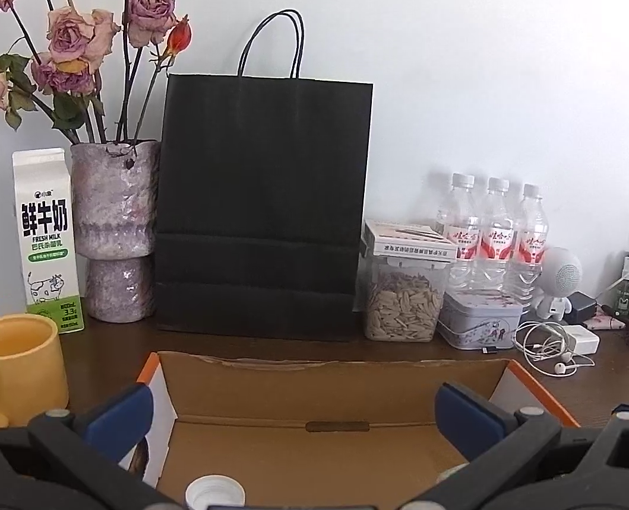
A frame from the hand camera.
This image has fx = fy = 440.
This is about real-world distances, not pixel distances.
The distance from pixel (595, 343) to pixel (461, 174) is 32.7cm.
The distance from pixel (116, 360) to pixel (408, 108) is 51.9cm.
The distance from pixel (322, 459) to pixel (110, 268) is 36.9cm.
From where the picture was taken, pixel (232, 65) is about 58.2cm away.
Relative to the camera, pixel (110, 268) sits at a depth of 53.5cm.
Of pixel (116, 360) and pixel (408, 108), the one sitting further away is pixel (408, 108).
